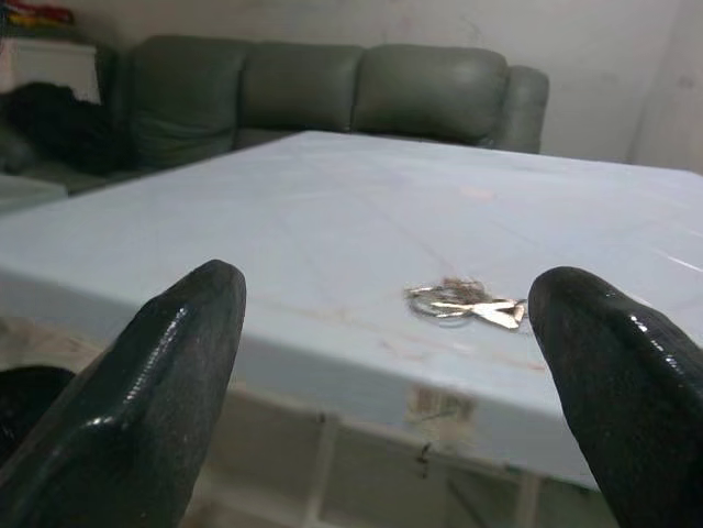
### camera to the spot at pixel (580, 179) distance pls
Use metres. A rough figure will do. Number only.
0.67

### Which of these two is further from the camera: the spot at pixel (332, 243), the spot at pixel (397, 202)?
spot at pixel (397, 202)

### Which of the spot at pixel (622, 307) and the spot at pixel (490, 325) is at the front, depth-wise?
spot at pixel (622, 307)

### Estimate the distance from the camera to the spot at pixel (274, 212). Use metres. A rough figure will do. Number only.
0.43

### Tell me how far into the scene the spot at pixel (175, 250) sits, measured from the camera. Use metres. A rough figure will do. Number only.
0.32

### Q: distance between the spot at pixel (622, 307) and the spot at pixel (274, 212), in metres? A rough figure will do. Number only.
0.37

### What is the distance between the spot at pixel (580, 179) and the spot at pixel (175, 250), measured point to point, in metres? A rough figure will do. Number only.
0.60

